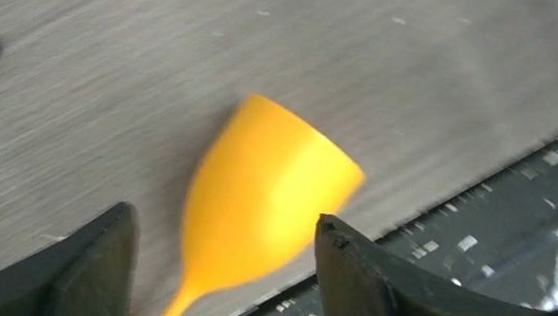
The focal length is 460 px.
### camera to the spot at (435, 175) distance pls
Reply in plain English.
Roughly 339 millimetres from the viewpoint.

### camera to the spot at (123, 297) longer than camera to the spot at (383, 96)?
no

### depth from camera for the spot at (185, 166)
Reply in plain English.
I'd say 297 millimetres.

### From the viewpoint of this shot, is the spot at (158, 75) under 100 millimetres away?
no

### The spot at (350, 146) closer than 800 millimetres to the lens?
yes

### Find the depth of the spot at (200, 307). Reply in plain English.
302 millimetres, roughly.

